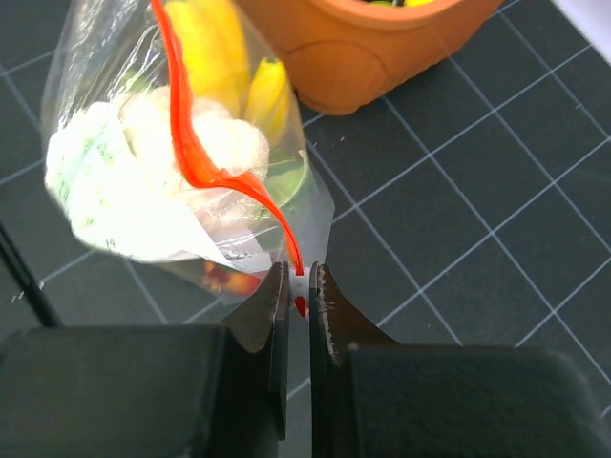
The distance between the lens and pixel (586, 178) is 17.2 in.
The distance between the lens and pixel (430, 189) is 16.0 in.
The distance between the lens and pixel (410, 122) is 16.6 in.
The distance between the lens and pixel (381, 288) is 14.7 in.
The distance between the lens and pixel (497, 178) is 16.6 in.
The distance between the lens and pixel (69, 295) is 13.1 in.
